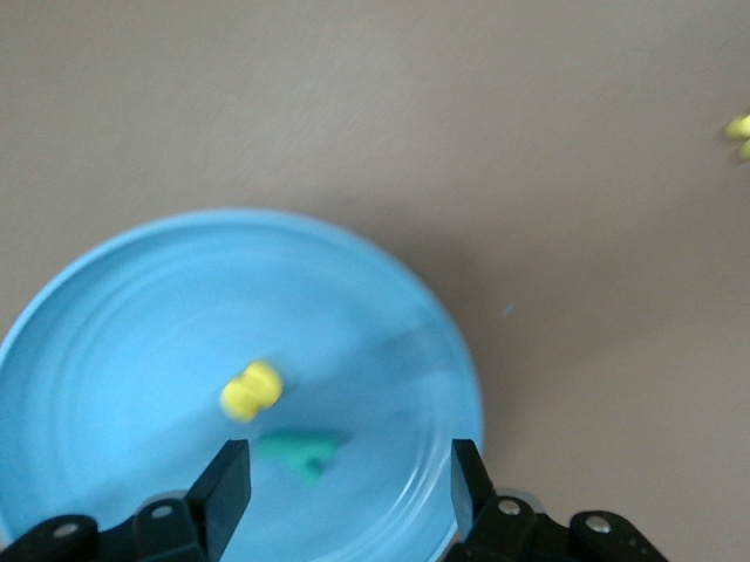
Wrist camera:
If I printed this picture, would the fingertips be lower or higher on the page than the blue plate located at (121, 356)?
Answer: Lower.
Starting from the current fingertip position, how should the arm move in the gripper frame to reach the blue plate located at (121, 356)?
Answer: Left: 3.8 inches / up: 1.2 inches / forward: 1.1 inches.
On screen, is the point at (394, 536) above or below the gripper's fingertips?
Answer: Below.
